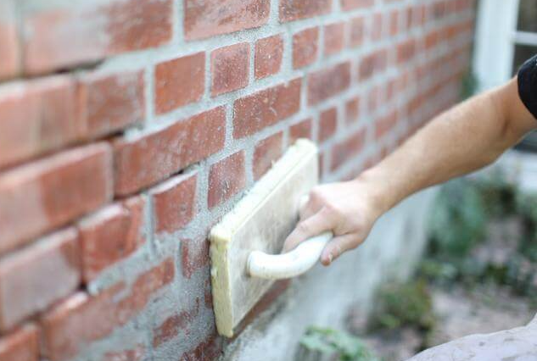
the white curved handle at (x=288, y=259) depth (from camera) ... 159 centimeters
the red brick at (x=167, y=150) camera distance ... 144 centimeters
depth offset the surface at (x=535, y=105) relative to the surface at (x=133, y=49) ... 46 centimeters
est. distance the red brick at (x=167, y=150) to the white curved handle at (x=288, y=259) ... 27 centimeters
the surface at (x=250, y=109) distance from lens ... 165 centimeters
depth to the surface at (x=168, y=151) ... 144 centimeters
